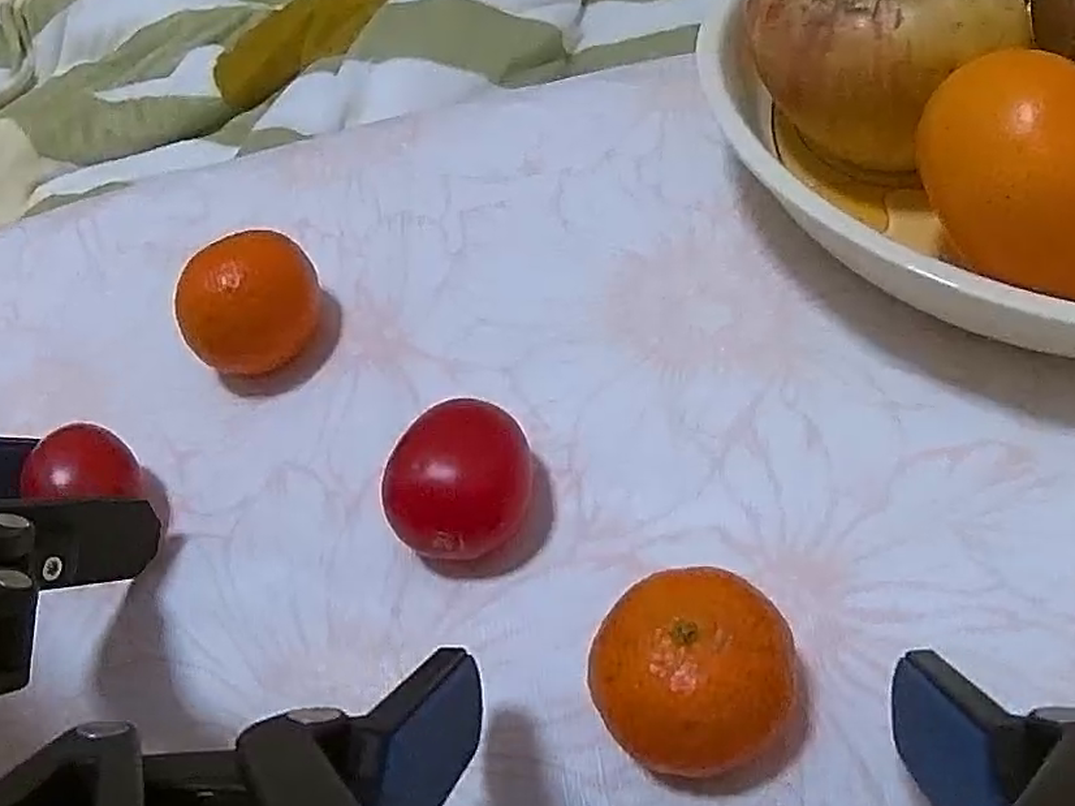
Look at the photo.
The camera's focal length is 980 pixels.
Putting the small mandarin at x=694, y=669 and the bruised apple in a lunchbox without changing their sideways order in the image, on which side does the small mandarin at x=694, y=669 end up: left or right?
Left

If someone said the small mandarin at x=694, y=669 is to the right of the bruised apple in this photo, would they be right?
No

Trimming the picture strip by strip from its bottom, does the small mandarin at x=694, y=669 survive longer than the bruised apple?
No

